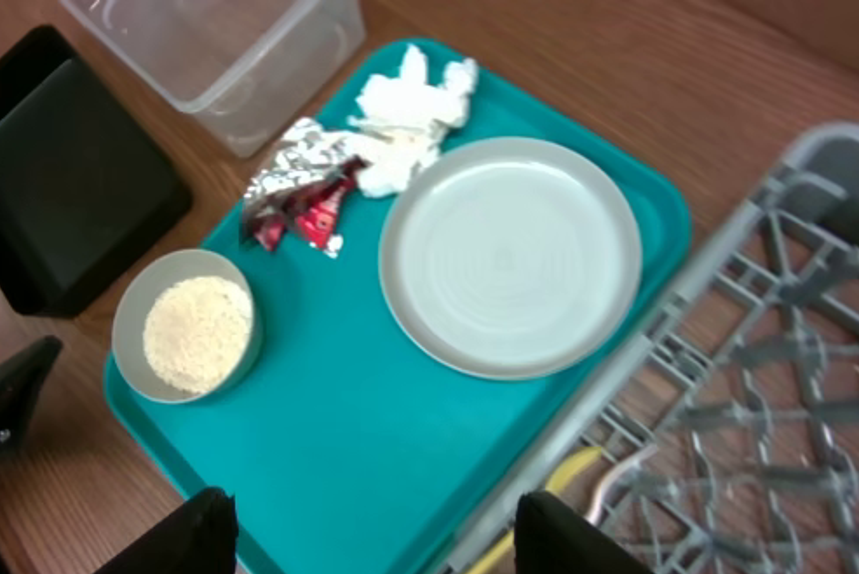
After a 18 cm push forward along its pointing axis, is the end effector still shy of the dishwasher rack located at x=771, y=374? Yes
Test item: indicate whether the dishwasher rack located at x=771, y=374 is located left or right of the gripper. Easy: right.
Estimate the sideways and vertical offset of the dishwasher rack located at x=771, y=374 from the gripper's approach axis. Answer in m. You'd move 0.257 m right and 0.117 m down.
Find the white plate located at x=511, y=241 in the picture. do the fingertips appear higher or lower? In the picture, the fingertips appear lower than the white plate located at x=511, y=241.
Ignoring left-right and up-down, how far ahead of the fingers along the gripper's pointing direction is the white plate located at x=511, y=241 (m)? Around 0.344 m forward.
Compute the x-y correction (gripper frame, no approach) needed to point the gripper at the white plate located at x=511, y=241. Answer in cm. It's 10.3 cm right and 6.0 cm down in the gripper's frame.
